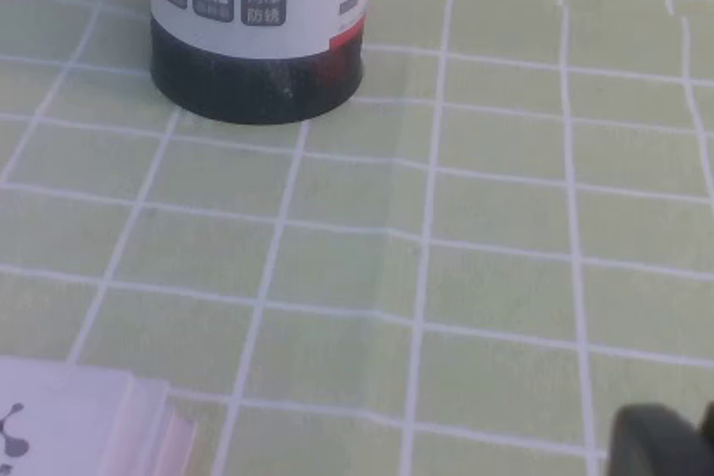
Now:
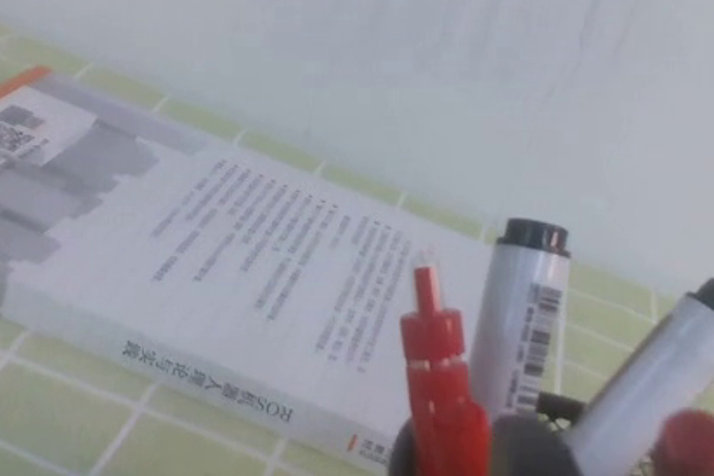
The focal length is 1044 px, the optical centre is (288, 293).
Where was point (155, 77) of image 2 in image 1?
out of view
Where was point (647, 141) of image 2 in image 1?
out of view
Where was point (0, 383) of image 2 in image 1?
out of view
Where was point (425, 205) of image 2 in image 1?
out of view
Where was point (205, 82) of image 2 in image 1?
out of view
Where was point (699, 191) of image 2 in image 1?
out of view
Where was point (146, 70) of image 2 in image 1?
out of view
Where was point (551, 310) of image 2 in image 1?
out of view
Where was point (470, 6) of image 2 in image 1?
out of view
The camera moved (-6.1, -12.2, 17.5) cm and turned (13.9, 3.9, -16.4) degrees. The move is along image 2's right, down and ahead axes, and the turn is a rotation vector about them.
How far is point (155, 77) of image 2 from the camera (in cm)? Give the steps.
Same point in image 1: out of view, so can't triangulate
Depth by eye ≈ 60.2 cm
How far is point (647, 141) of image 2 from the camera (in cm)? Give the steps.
Same point in image 1: out of view, so can't triangulate
Depth by eye ≈ 54.4 cm
